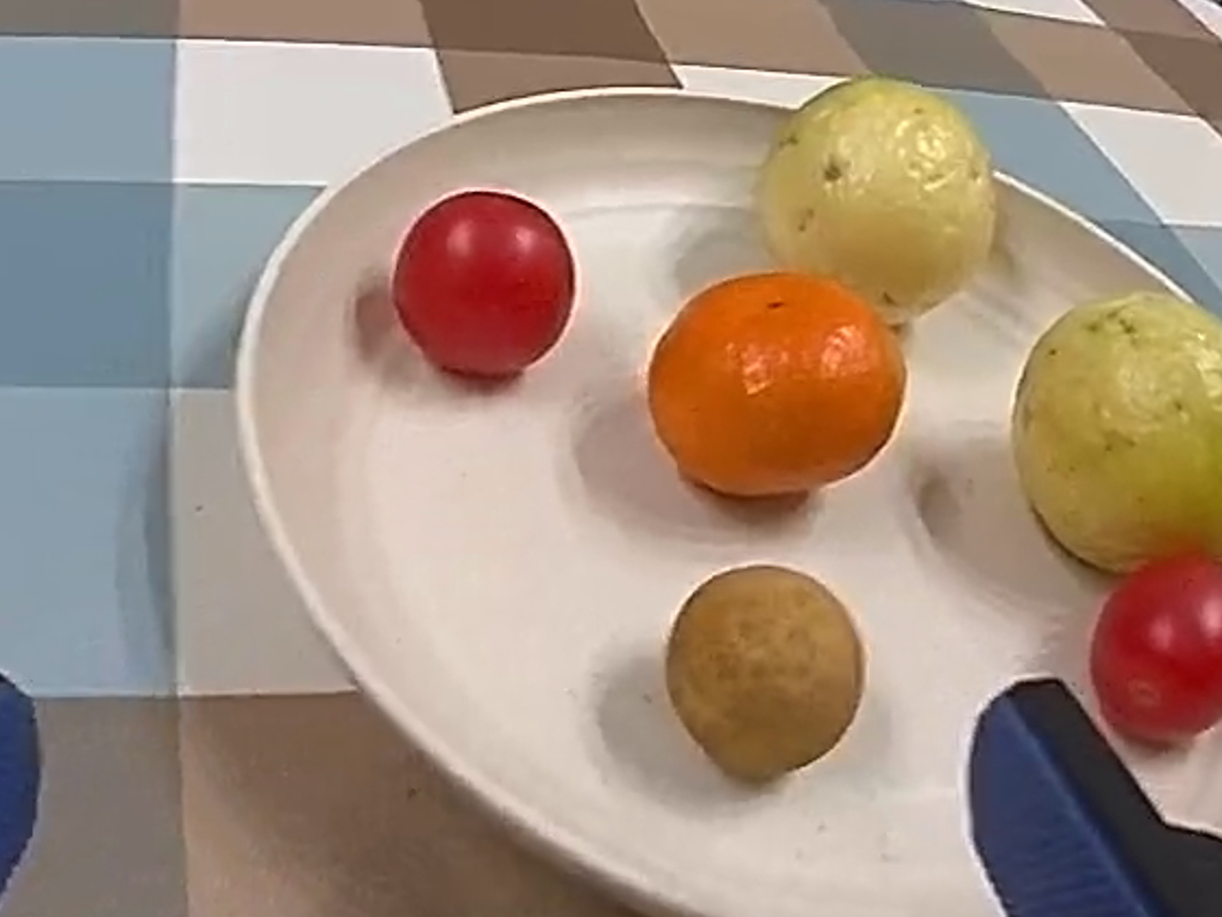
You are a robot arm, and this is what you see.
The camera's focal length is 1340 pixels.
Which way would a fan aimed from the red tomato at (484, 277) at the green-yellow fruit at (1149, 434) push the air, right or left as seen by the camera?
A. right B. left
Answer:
A. right
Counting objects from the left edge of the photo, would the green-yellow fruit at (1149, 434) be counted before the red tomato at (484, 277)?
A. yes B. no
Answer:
B. no
